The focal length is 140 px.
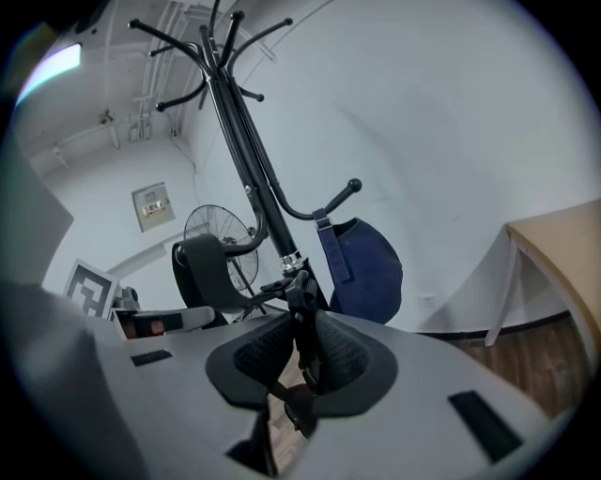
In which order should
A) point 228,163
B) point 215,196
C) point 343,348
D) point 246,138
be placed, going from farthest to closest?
1. point 215,196
2. point 228,163
3. point 246,138
4. point 343,348

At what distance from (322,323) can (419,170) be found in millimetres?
688

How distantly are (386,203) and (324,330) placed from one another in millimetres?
662

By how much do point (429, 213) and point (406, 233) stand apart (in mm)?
142

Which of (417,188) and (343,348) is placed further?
(417,188)

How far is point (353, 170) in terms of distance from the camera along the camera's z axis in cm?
61.6

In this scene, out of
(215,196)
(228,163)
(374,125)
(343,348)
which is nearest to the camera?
(343,348)

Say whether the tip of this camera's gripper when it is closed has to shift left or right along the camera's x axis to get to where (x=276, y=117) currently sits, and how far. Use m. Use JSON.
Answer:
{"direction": "left", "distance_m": 0.155}

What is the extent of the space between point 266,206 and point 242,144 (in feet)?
0.336

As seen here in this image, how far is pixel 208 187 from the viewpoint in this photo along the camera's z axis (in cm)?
163.4

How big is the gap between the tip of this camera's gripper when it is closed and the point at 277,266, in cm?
133.6

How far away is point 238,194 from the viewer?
129.0cm

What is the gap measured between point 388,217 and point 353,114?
51.0 cm

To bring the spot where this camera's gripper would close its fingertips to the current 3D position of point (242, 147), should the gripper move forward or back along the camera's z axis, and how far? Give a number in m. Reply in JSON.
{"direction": "forward", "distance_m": 0.074}

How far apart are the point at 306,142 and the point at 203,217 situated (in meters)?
1.069

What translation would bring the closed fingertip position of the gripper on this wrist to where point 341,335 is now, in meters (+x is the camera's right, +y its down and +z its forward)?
(0.031, 0.005, -0.030)

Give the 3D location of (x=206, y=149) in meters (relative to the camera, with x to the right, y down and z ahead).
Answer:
(-1.198, -1.145, 1.388)

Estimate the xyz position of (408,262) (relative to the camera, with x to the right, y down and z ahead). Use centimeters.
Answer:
(53.3, 10.8, 61.4)

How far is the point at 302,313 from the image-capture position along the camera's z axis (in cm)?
10.4

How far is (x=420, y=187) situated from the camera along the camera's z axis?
47.7cm

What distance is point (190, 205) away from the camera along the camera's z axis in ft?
5.876

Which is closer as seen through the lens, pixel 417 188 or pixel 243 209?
pixel 417 188

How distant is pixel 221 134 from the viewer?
112.6cm

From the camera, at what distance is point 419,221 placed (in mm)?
526

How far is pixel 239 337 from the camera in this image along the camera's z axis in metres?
0.063

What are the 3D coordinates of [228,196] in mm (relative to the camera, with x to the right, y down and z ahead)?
(-799, -488, 1402)

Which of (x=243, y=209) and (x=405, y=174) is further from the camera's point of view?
(x=243, y=209)
